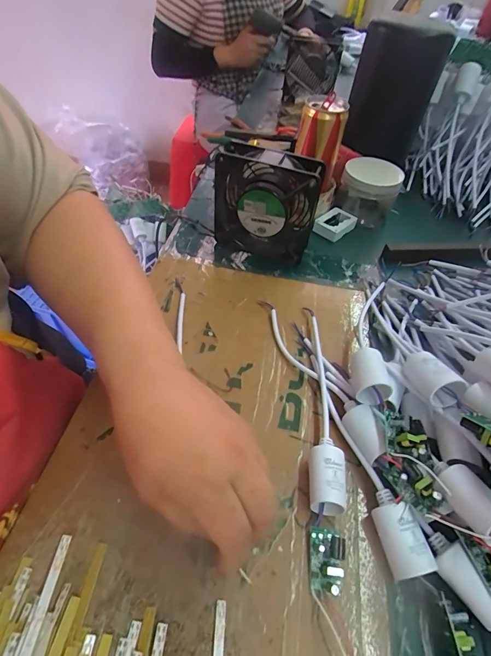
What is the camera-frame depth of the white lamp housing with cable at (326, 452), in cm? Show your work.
Opposite edges: (314, 315), (319, 516)
Physical size parallel to the image plane ≈ 18.2 cm
Apparent size = √((319 - 314)² + (516 - 315)²) = 201 px
Focal length ≈ 350 px
Distance from the camera = focal length · physical size / apparent size = 350 · 18.2 / 201 = 31.7 cm
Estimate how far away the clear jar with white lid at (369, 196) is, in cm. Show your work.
Opposite edges: (391, 163), (359, 224)
Physical size parallel to the image plane ≈ 10.3 cm
Apparent size = √((391 - 359)² + (224 - 163)²) = 69 px
Distance from the camera = focal length · physical size / apparent size = 350 · 10.3 / 69 = 52.2 cm
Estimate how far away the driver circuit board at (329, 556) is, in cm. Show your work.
Opposite edges: (326, 527), (326, 592)
Physical size parallel to the image plane ≈ 4.4 cm
Apparent size = 592 - 527 = 65 px
Distance from the camera = focal length · physical size / apparent size = 350 · 4.4 / 65 = 23.7 cm
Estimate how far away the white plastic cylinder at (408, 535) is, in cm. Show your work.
Opposite edges: (385, 489), (417, 577)
Physical size parallel to the image plane ≈ 6.5 cm
Apparent size = √((417 - 385)² + (577 - 489)²) = 94 px
Distance from the camera = focal length · physical size / apparent size = 350 · 6.5 / 94 = 24.2 cm
